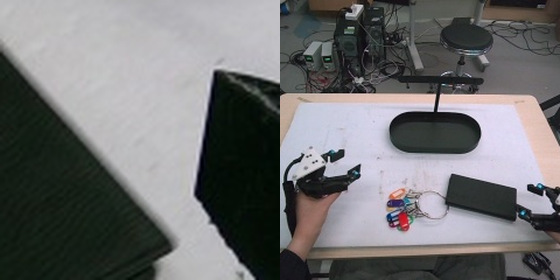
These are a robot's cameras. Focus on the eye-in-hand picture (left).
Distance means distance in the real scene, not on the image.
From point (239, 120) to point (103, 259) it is 6.7 centimetres.
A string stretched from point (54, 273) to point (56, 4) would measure 15.5 centimetres.
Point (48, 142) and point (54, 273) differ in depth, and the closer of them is point (54, 273).
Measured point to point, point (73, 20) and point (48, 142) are 9.9 centimetres apart.
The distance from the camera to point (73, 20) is 26.6 centimetres.
